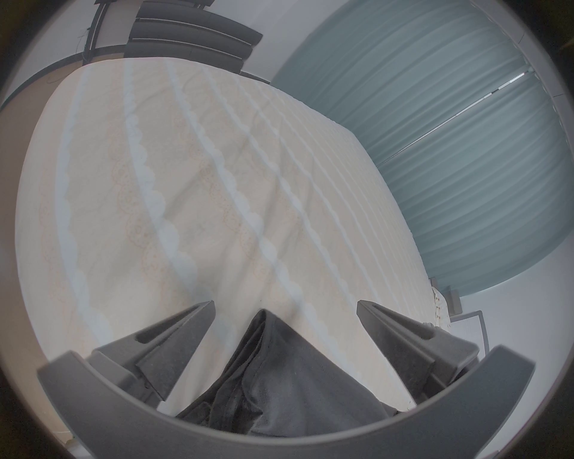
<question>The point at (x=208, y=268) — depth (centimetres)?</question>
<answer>12</answer>
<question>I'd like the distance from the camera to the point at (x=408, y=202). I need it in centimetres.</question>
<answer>118</answer>
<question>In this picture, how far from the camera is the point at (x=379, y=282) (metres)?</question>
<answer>0.29</answer>
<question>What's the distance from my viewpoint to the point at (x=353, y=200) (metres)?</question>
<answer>0.36</answer>
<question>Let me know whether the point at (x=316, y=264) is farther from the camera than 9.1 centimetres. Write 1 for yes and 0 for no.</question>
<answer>1</answer>
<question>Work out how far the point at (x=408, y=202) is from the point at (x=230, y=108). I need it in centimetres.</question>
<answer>155</answer>
